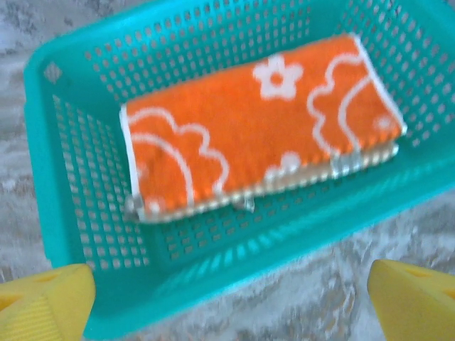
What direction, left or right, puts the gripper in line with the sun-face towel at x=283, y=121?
Right

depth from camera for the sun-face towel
0.264 m

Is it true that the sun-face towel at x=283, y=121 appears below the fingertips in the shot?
No

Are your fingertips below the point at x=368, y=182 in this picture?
Yes

